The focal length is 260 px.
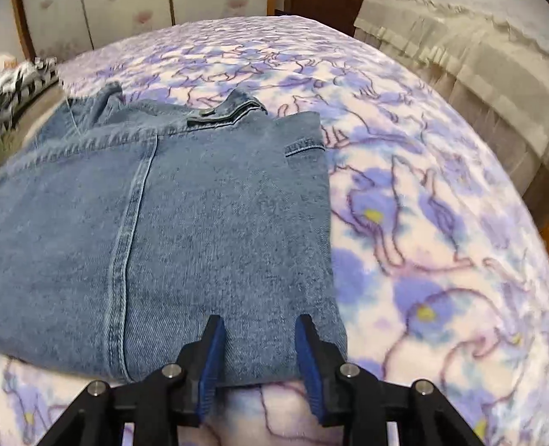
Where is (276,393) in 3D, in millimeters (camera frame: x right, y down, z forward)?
(2, 87, 111)

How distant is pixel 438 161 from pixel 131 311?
11.69 inches

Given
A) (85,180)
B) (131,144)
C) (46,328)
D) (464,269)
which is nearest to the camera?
(46,328)

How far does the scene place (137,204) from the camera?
0.174 m

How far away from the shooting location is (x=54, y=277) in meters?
0.130

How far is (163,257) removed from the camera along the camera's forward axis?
145 mm

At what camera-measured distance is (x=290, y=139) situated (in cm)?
21.2

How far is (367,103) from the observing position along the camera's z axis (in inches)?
10.88

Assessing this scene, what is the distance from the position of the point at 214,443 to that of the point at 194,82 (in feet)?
1.328

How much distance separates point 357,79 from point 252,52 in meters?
0.223

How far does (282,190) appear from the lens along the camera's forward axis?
6.96 inches

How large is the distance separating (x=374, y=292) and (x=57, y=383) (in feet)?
0.704

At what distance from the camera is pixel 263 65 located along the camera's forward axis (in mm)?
371

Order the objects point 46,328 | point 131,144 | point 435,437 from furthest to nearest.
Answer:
point 131,144 > point 46,328 > point 435,437

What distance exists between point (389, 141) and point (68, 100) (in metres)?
0.460

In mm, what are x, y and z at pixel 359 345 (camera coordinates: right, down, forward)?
(48, 67, 126)

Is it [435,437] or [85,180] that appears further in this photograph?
[85,180]

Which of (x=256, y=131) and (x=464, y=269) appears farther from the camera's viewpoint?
(x=256, y=131)

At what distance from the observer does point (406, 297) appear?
0.141 meters

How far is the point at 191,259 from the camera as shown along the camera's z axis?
145mm

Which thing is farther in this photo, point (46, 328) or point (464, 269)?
point (464, 269)

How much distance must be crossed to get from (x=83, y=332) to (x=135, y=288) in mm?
46

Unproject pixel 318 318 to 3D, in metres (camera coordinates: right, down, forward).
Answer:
(0.023, 0.048, 0.122)
